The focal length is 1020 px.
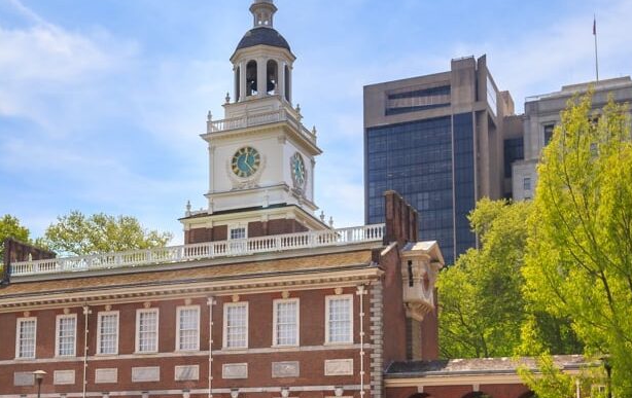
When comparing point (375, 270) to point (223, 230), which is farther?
point (223, 230)

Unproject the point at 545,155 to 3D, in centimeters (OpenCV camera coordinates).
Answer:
(624, -118, 2863)

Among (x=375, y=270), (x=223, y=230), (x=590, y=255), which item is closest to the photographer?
(x=590, y=255)

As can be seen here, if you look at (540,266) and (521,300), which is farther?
(521,300)

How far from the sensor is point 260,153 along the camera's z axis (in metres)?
54.5

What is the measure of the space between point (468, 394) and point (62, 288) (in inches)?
749

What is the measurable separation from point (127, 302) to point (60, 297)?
10.8ft

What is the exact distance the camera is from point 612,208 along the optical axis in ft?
86.0

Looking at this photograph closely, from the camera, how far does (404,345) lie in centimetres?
4269

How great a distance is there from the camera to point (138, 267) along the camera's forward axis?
4704 centimetres

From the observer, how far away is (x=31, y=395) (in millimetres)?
44164

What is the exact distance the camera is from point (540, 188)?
27478 millimetres

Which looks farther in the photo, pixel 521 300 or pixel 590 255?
pixel 521 300

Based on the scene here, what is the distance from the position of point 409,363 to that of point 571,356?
20.5 ft

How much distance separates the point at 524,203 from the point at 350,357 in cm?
2601

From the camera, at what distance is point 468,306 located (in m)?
55.2

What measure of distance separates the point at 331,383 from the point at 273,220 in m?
14.5

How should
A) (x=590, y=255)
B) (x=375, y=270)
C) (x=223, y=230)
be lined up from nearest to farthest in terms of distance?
1. (x=590, y=255)
2. (x=375, y=270)
3. (x=223, y=230)

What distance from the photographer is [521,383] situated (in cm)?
3704

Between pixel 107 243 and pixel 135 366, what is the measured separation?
2563cm

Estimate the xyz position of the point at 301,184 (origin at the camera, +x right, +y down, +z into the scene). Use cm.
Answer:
(-83, -78, 5604)

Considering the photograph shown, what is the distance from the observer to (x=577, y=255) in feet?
88.5

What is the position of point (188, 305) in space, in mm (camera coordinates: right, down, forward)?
(-5326, 4490, 42578)
